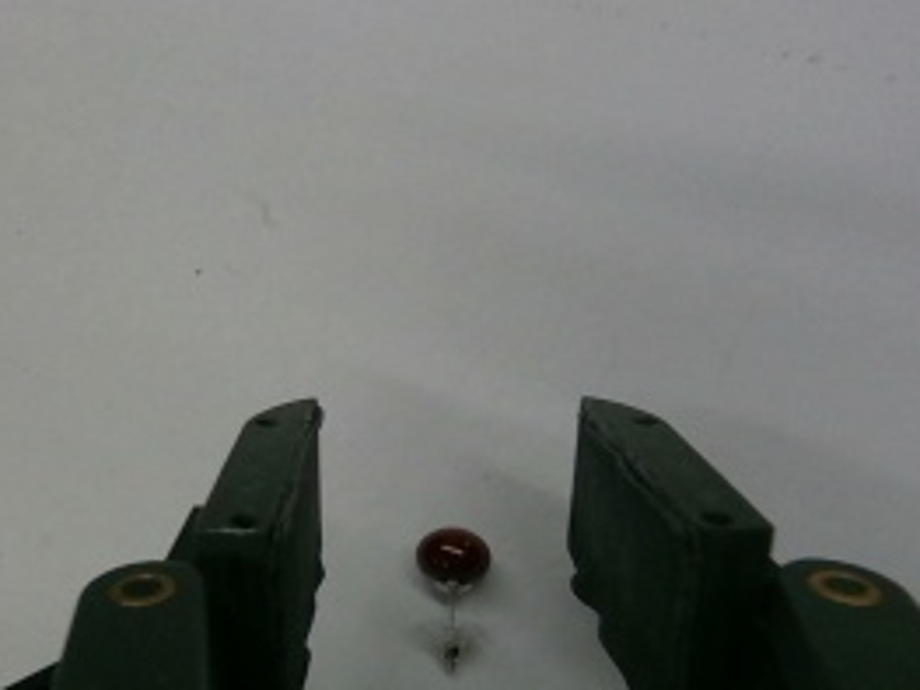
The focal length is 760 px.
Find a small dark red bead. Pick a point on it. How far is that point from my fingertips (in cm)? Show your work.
Where the fingertips would meet: at (443, 453), depth ≈ 11.2 cm
Small dark red bead: at (453, 558), depth ≈ 11.9 cm
Forward = object depth - fingertip depth = 11.9 - 11.2 = 0.7 cm
Right of the fingertips ≈ 0.2 cm
Down from the fingertips ≈ 1.7 cm
Total distance = √(forward² + right² + down²) = √(0.7² + 0.2² + 1.7²) = 1.8 cm
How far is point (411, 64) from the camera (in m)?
0.175
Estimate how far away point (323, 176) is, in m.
0.164
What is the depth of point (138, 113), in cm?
18.2
